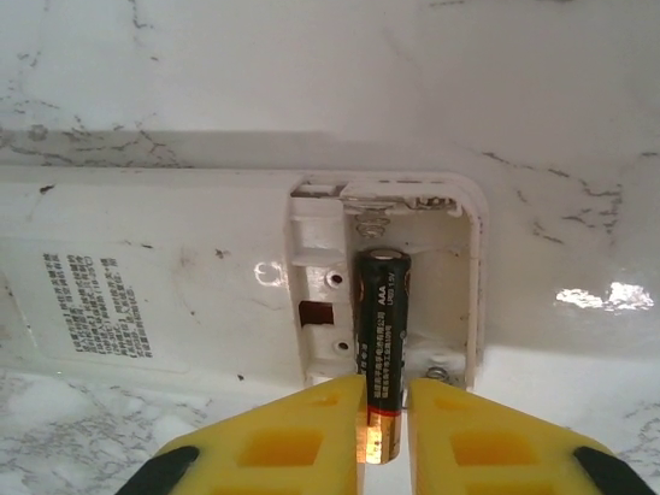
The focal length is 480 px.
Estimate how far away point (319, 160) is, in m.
0.098
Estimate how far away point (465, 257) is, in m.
0.095
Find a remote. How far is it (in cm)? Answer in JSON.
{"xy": [181, 286], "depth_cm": 9.6}
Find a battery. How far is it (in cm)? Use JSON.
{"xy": [382, 322], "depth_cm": 9.2}
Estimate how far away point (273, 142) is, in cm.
9.9
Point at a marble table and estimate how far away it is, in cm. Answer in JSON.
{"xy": [361, 21], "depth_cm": 8.7}
